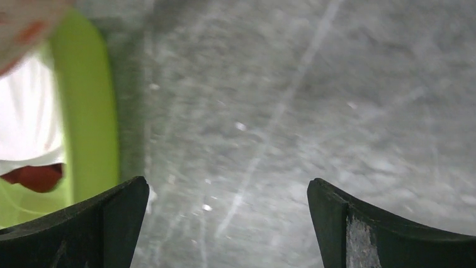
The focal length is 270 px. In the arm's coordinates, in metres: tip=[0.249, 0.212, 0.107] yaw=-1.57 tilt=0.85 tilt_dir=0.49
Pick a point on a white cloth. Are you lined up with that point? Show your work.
White cloth: pixel (13, 113)
Going straight down, the gripper lands at: (287, 156)
Error right in the picture ≈ -0.316 m
Error up in the picture ≈ 0.038 m
Picture right, in the arm's axes = (cos(yaw), sin(yaw)) = (cos(-1.57), sin(-1.57)) = (0.001, -1.000)
Picture up, in the arm's axes = (-sin(yaw), cos(yaw)) = (1.000, 0.001)
Move = error right × picture right + error up × picture up = -0.316 × (0.001, -1.000) + 0.038 × (1.000, 0.001) = (0.038, 0.316) m
Goal = tip + move = (0.249, 0.212) + (0.038, 0.316) = (0.287, 0.528) m
Length of the move = √(0.038² + 0.316²) = 0.318 m
Lined up (within 0.02 m)? 0.318 ≥ 0.02, so no
